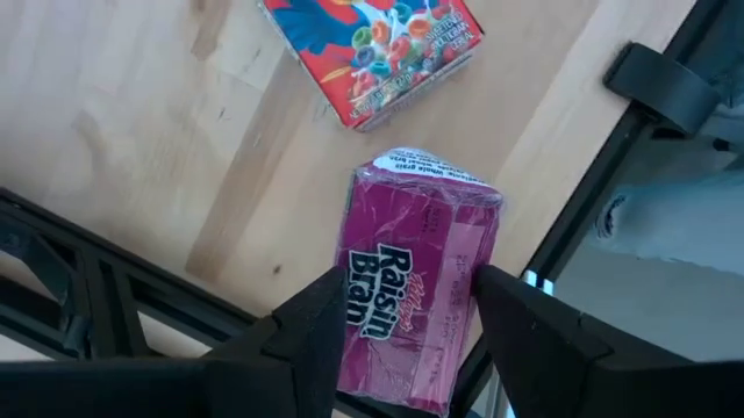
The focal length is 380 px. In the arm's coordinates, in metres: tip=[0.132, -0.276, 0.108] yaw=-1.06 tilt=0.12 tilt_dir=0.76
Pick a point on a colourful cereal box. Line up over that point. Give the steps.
Colourful cereal box: pixel (372, 48)
Where the gripper would land: (409, 278)
Error right in the image ≈ -0.013 m
Error up in the image ≈ 0.077 m
Image right, in the arm's axes = (cos(yaw), sin(yaw)) = (cos(-1.06), sin(-1.06)) = (0.489, -0.872)
Image up, in the arm's axes = (-sin(yaw), cos(yaw)) = (0.872, 0.489)
Move = error right * image right + error up * image up = -0.013 * (0.489, -0.872) + 0.077 * (0.872, 0.489) = (0.061, 0.049) m
Target = tip + move = (0.132, -0.276) + (0.061, 0.049) = (0.193, -0.227) m
Distance to move = sqrt(0.061^2 + 0.049^2) = 0.078 m
Lined up already (within 0.02 m)? 0.078 >= 0.02, so no
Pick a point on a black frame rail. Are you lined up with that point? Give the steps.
Black frame rail: pixel (70, 267)
Where the gripper would land: (409, 278)
Error right in the image ≈ -0.182 m
Error up in the image ≈ -0.032 m, after correcting for the viewing angle (in raw pixels, the point is above the landing spot)
Image right, in the arm's axes = (cos(yaw), sin(yaw)) = (cos(-1.06), sin(-1.06)) = (0.489, -0.872)
Image up, in the arm's axes = (-sin(yaw), cos(yaw)) = (0.872, 0.489)
Move = error right * image right + error up * image up = -0.182 * (0.489, -0.872) + (-0.032) * (0.872, 0.489) = (-0.117, 0.143) m
Target = tip + move = (0.132, -0.276) + (-0.117, 0.143) = (0.015, -0.133) m
Distance to move = sqrt((-0.117)^2 + 0.143^2) = 0.185 m
Lined up (within 0.02 m)? 0.185 >= 0.02, so no
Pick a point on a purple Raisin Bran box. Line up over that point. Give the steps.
Purple Raisin Bran box: pixel (421, 221)
Where the gripper would land: (409, 278)
Error right in the image ≈ 0.003 m
Error up in the image ≈ 0.019 m
Image right, in the arm's axes = (cos(yaw), sin(yaw)) = (cos(-1.06), sin(-1.06)) = (0.489, -0.872)
Image up, in the arm's axes = (-sin(yaw), cos(yaw)) = (0.872, 0.489)
Move = error right * image right + error up * image up = 0.003 * (0.489, -0.872) + 0.019 * (0.872, 0.489) = (0.018, 0.007) m
Target = tip + move = (0.132, -0.276) + (0.018, 0.007) = (0.150, -0.269) m
Distance to move = sqrt(0.018^2 + 0.007^2) = 0.019 m
Lined up already (within 0.02 m)? 0.019 < 0.02, so yes
